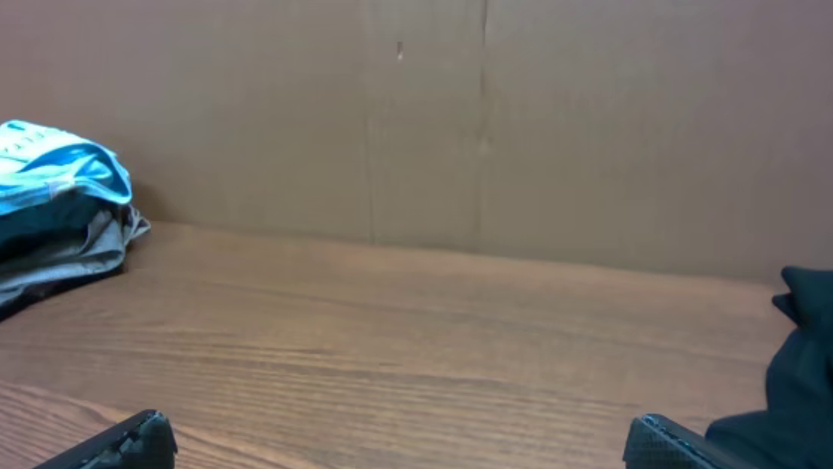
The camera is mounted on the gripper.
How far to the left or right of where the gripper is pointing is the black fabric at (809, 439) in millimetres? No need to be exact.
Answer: 275 right
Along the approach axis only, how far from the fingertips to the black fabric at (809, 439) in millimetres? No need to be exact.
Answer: 173
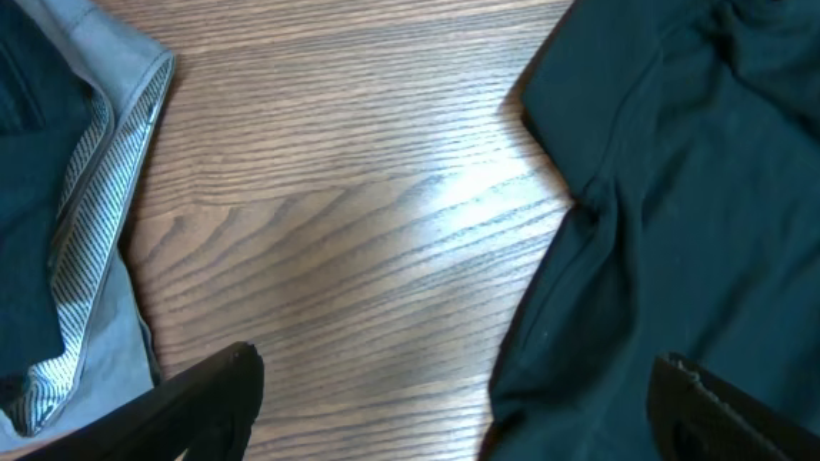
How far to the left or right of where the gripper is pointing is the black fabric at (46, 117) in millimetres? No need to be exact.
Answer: 157 left
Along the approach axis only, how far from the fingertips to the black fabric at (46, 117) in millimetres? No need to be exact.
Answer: 100
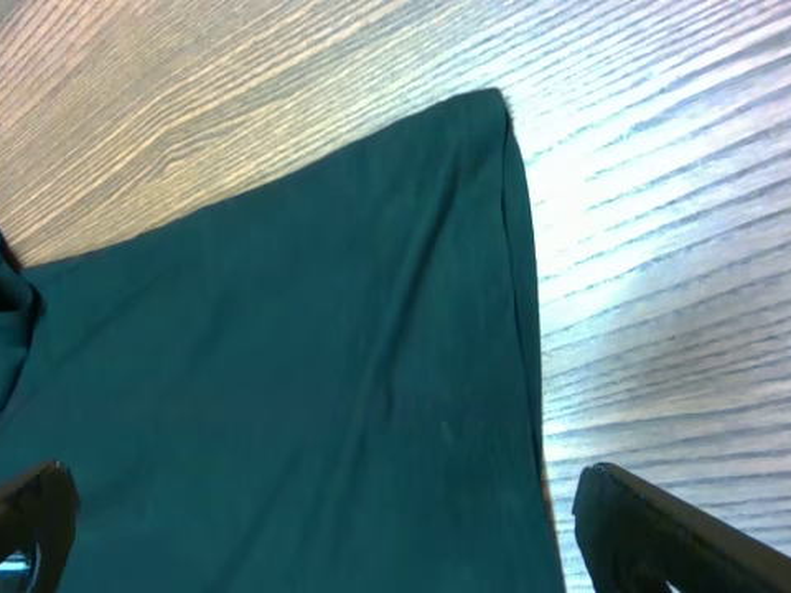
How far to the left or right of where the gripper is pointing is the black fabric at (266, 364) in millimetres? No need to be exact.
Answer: 34 left
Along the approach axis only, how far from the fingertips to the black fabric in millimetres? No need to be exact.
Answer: 185
